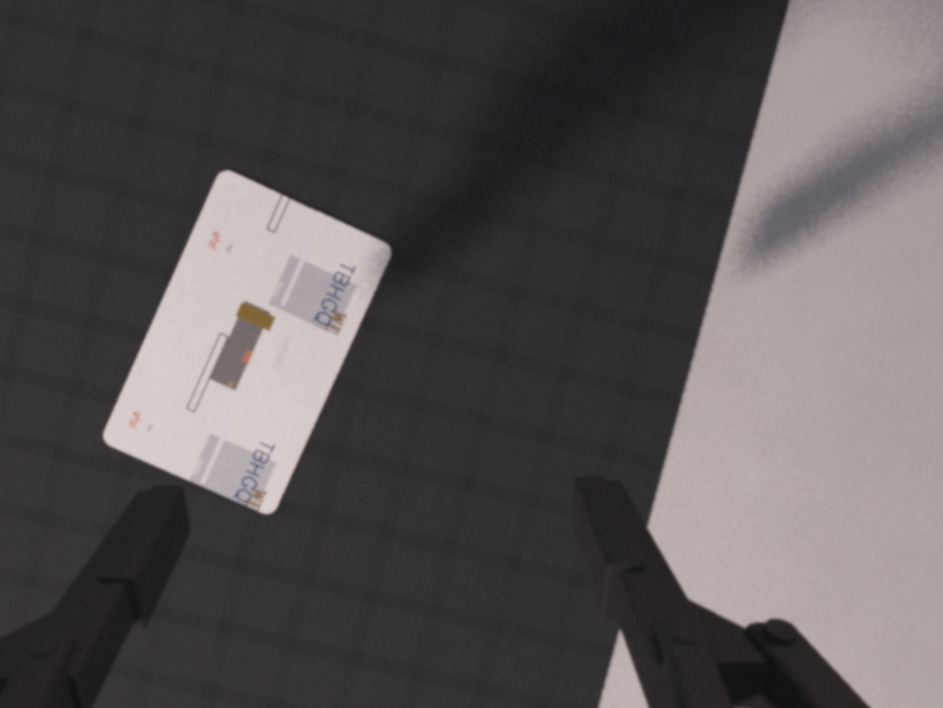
Measured from the fingertips, the card is 7.3 centimetres away.
Lining the jaws up with pixel (x=626, y=668) requires a translation of 7.1 centimetres to the right and 8.0 centimetres down.
With respect to the gripper tips, the lateral displacement of pixel (x=525, y=162) is 4.0 centimetres to the right.
To bring the fingertips to pixel (x=283, y=536), the gripper must move 3.1 centimetres to the left, 4.0 centimetres down and 4.1 centimetres forward.
The distance between the lens and pixel (x=525, y=162) is 20.7 centimetres.
